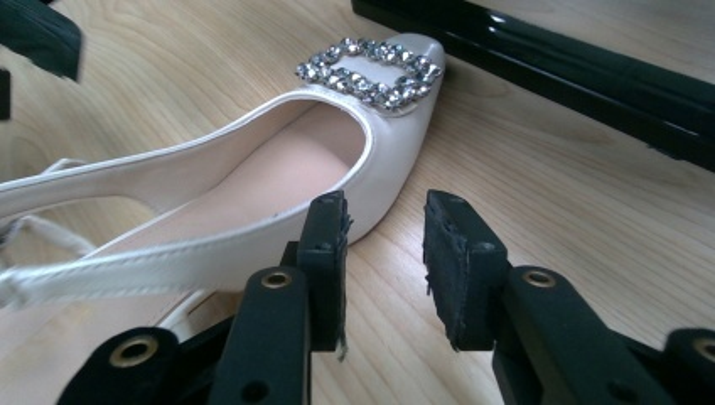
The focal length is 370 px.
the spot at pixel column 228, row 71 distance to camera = 242 mm
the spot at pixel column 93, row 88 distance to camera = 270 mm
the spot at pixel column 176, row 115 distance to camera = 233 mm
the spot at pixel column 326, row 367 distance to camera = 139 mm
